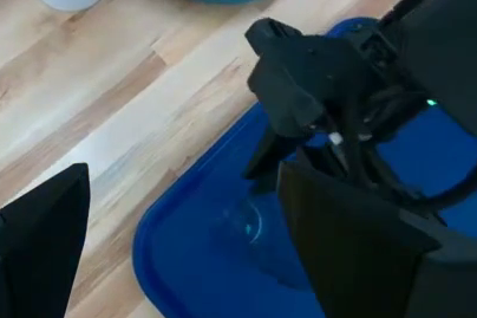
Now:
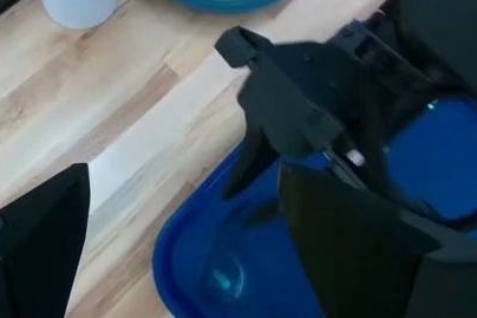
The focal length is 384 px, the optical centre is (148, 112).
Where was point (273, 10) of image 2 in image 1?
[264, 2]
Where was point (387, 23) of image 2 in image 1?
moved
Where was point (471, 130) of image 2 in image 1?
[449, 131]
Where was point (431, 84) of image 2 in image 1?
moved
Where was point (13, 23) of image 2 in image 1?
out of view
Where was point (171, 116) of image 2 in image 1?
[157, 104]
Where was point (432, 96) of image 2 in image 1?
moved
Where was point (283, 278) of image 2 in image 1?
[261, 268]
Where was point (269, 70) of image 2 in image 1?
moved
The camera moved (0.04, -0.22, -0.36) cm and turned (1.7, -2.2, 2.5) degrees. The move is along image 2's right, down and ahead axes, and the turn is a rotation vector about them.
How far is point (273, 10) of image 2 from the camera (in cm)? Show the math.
Match in image 1: (264, 2)
Lens distortion: small
Corrected for the turn = (264, 2) rotated by (-1.7, 2.2, -2.5) degrees = (275, 8)
Disparity in x = 275 - 273 = 2 px, too small to triangulate
Depth by eye ≈ 52.0 cm
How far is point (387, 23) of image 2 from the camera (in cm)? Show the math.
Match in image 1: it moved, so can't triangulate
Depth by eye ≈ 19.6 cm
